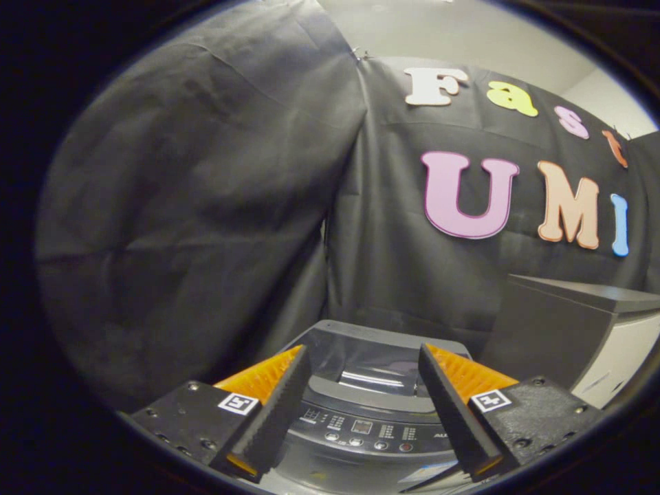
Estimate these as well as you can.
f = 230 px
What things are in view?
There is a washing machine, black fabric, colourful letters, a dark cabinet-like box and two gripper fingers.
Estimate, in the real 3D scene, the distance from pixel (x=258, y=386) to the grey top-loading washing machine at (x=365, y=412). (Unit: millimeters)
220 mm
Check whether the distance from the camera to pixel (x=221, y=335) is below 700 mm. Reply YES or NO.
YES
Checking: how far is pixel (x=471, y=235) from my camera right now? (Unit: millimeters)
546 mm
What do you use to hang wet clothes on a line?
Clothes pegs
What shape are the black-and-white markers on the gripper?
Square
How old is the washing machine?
I can't tell its age from the photo.
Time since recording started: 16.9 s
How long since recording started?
16.9 s
